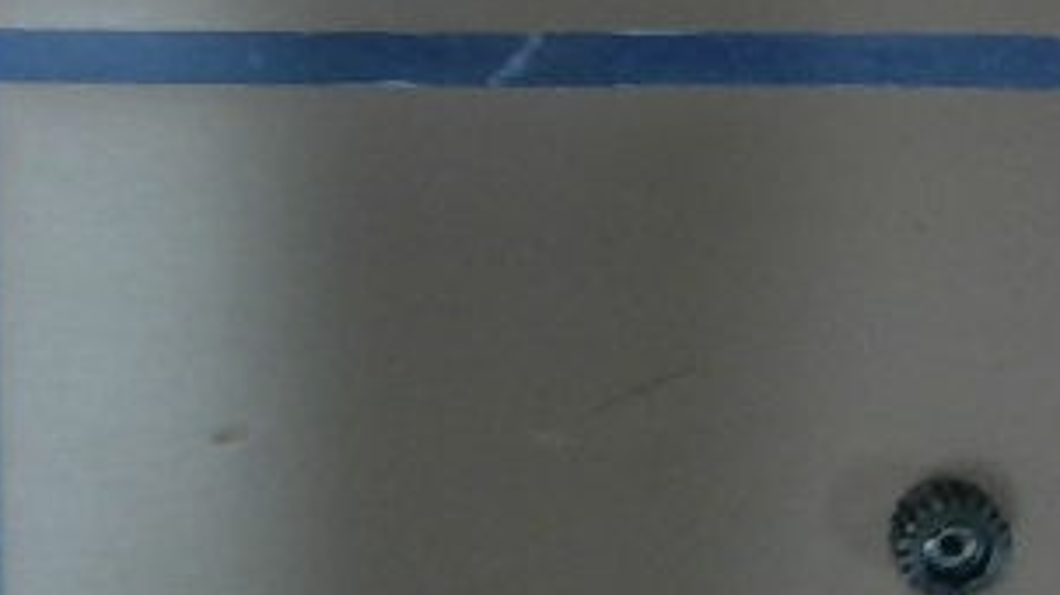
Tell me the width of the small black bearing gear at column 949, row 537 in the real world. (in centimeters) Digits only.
2.0
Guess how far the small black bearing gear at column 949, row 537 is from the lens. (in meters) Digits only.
0.280
